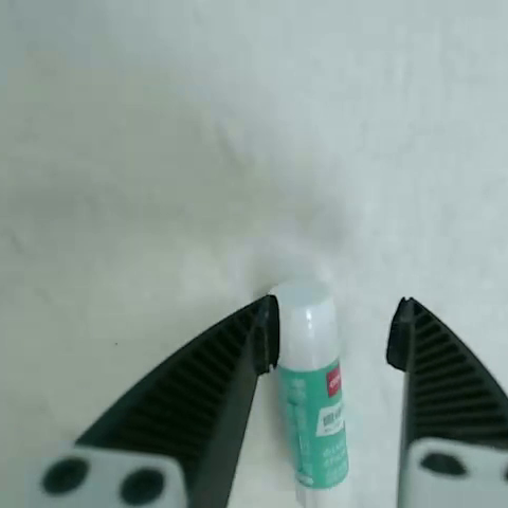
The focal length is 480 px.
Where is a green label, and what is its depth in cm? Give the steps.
Pixel: (312, 392)
Opposite edges: (288, 428), (344, 423)
Size in pixels = √((344 − 288)² + (428 − 423)²) = 56 px
True size ≈ 1.9 cm
Depth = focal length × true size / size in pixels = 480 × 1.9 / 56 = 16.3 cm
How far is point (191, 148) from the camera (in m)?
0.148
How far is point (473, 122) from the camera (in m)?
0.144
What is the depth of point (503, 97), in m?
0.142
